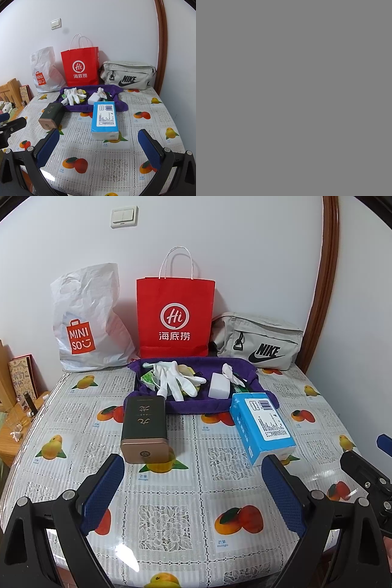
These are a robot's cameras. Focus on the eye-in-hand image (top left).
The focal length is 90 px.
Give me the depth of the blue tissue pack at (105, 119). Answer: 31.6 centimetres
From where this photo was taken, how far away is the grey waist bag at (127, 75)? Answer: 54.8 centimetres
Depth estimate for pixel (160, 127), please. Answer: 31.9 centimetres
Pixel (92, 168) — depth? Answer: 22.2 centimetres
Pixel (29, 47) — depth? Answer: 59.7 centimetres
